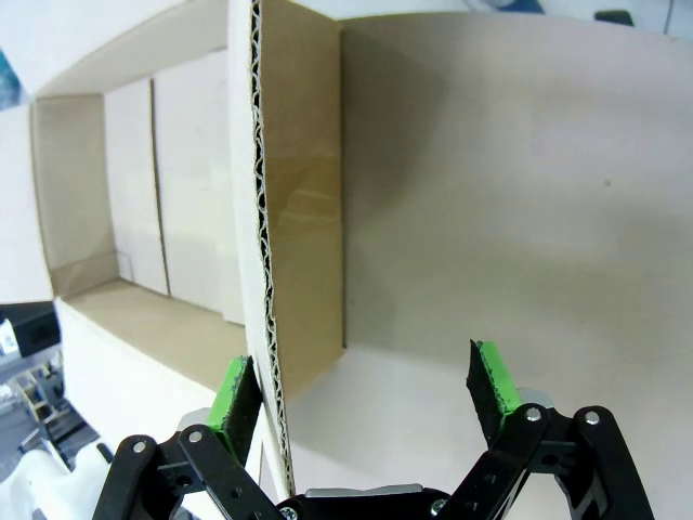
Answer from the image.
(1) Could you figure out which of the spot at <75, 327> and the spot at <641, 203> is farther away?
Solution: the spot at <75, 327>
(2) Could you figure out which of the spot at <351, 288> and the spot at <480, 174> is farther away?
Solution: the spot at <351, 288>
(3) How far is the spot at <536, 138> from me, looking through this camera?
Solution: 202 mm
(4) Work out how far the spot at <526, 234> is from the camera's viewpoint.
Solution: 220 mm
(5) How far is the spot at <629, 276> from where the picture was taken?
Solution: 192 mm
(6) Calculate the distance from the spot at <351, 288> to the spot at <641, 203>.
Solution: 207 mm
